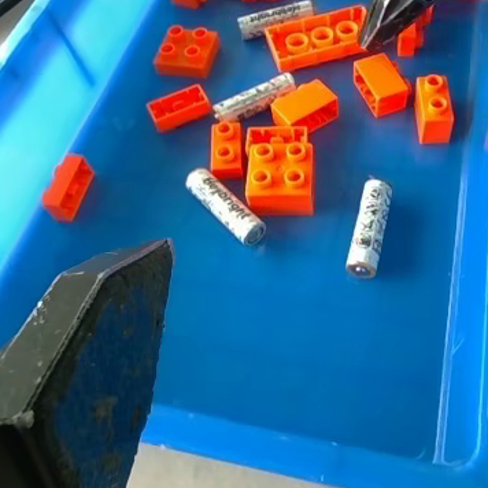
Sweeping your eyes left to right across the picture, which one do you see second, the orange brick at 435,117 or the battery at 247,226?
the orange brick
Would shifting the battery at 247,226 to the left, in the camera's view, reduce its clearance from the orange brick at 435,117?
no
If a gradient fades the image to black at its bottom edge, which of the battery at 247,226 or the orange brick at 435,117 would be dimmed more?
the battery
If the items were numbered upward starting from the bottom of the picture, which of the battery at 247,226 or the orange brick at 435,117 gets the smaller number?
the battery
